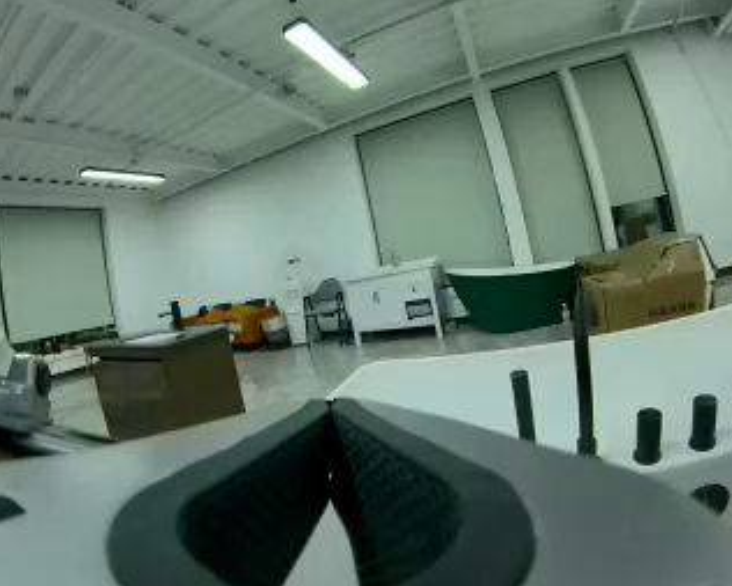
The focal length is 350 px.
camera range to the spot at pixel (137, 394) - 1.7 meters.
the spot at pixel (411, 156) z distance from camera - 4.2 meters.
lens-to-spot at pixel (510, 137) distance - 3.7 meters.
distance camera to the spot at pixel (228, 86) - 3.0 meters.
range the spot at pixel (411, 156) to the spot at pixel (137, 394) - 3.8 meters.
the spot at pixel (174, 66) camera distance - 2.4 meters.
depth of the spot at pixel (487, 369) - 1.3 meters.
